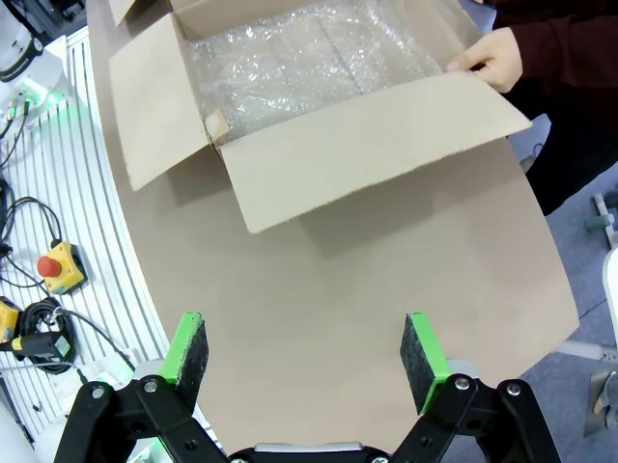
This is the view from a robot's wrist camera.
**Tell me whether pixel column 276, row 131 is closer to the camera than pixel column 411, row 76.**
yes

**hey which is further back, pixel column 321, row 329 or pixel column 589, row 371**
pixel column 589, row 371

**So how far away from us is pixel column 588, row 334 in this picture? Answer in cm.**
approximately 131.3 centimetres

